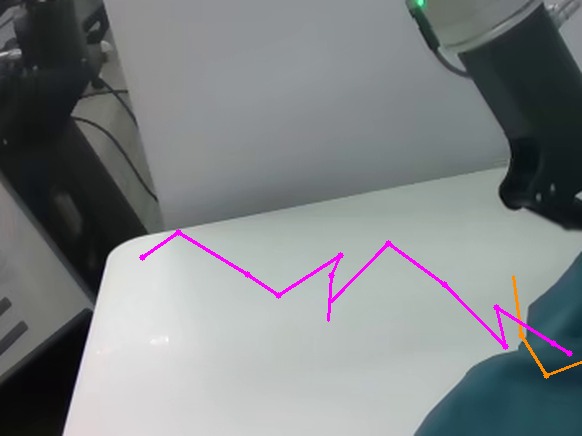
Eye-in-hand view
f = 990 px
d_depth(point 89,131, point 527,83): 133.7 centimeters
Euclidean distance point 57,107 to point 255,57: 91.1 centimeters
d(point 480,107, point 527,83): 30.2 centimeters
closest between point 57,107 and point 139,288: Point 139,288
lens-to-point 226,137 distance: 81.8 centimeters
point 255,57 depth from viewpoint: 78.3 centimeters
